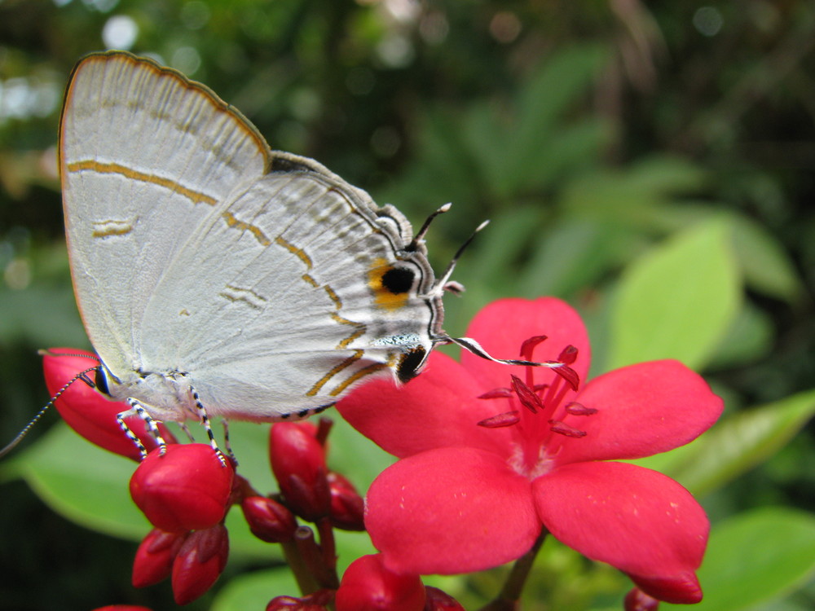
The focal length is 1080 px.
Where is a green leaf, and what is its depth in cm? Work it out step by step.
Location: (677, 300)
Endpoints: (612, 368), (728, 226)
Span in the image = sqrt((728 - 612)^2 + (368 - 226)^2) = 183 px
Physical span: about 1.8 cm
Depth = focal length * physical span / span in the image = 1080 * 1.8 / 183 = 10.6 cm
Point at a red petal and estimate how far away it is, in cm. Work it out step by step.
Location: (623, 518)
Endpoints: (532, 484), (705, 546)
Span in the image = sqrt((705 - 532)^2 + (546 - 484)^2) = 184 px
Physical span: about 1.1 cm
Depth = focal length * physical span / span in the image = 1080 * 1.1 / 184 = 6.5 cm
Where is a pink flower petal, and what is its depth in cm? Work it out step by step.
Location: (426, 412)
Endpoints: (337, 407), (503, 410)
Span in the image = sqrt((503 - 337)^2 + (410 - 407)^2) = 166 px
Physical span: about 1.1 cm
Depth = focal length * physical span / span in the image = 1080 * 1.1 / 166 = 7.2 cm
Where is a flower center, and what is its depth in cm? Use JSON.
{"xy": [539, 410], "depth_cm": 7.6}
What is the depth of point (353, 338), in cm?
8.0
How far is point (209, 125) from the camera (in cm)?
7.6
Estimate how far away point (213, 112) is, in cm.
7.6
